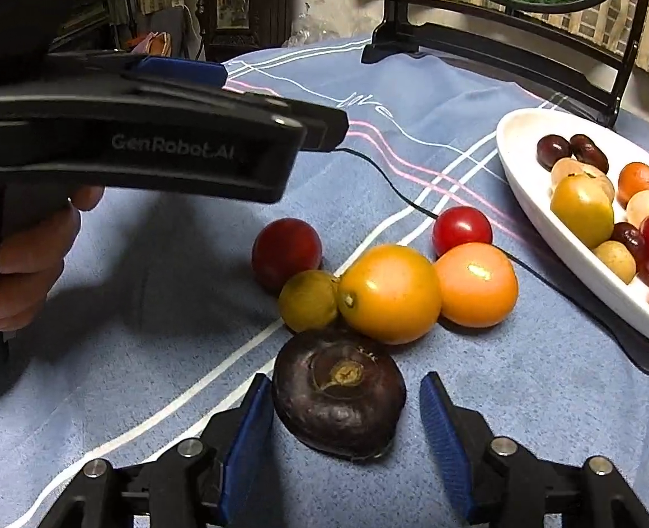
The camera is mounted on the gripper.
How far off is the red tomato at (x=461, y=227) from whoever took this picture? Roughly is fine.

15cm.

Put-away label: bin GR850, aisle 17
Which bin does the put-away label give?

The label gives bin GR850.

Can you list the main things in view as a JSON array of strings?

["blue cloth", "white dish of fruit", "dark purple fruit", "red fruits", "orange fruits", "olive-yellow fruit", "black cable", "black gripper jaws with blue pads", "black handheld device", "hand"]

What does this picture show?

A black gripper with blue pads is positioned around a dark purple fruit on a blue cloth, with other colorful fruits, a white dish of fruit and a hand holding a black device nearby.

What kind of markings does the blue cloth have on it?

The blue cloth has white and pink lines running across it.

Tell me the distance from the viewpoint to the yellow-orange fruit at (x=389, y=292). Roughly is fine.

11cm.

